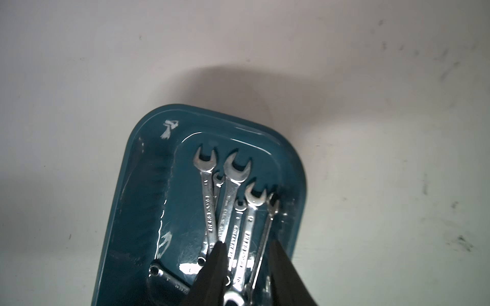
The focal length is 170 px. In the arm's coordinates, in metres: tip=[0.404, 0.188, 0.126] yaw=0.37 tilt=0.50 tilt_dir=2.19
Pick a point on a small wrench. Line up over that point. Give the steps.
Small wrench: at (273, 207)
Going straight down, the gripper lands at: (257, 199)
Error right in the picture: about 0.018 m
Error up in the picture: about -0.008 m
Picture right, in the arm's axes = (cos(yaw), sin(yaw)) = (cos(0.37), sin(0.37)) = (0.932, 0.362)
Picture up, in the arm's axes = (-sin(yaw), cos(yaw)) = (-0.362, 0.932)
Move = error right * picture right + error up * picture up = 0.018 * (0.932, 0.362) + (-0.008) * (-0.362, 0.932) = (0.020, -0.001) m
New position = tip + move = (0.404, 0.188) + (0.020, -0.001) = (0.424, 0.187) m
Distance to move = sqrt(0.020^2 + (-0.001)^2) = 0.02002 m
Already lined up (within 0.02 m)? 0.02002 >= 0.02, so no
